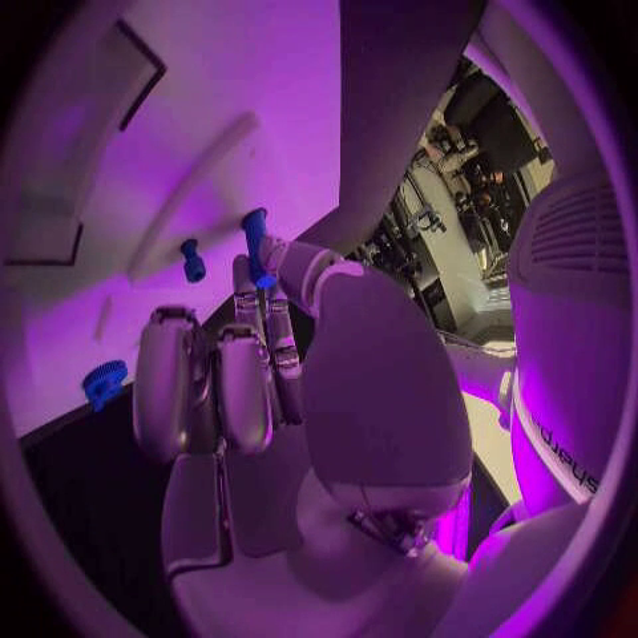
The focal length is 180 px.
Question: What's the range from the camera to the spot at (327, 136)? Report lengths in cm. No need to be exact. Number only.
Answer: 10

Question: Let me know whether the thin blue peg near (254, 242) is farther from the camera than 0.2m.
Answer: no

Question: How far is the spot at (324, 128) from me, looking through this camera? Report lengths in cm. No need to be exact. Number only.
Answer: 9

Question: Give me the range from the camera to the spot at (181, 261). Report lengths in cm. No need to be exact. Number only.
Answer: 10

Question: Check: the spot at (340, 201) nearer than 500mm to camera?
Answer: yes

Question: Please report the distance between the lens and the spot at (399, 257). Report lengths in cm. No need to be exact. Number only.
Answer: 55

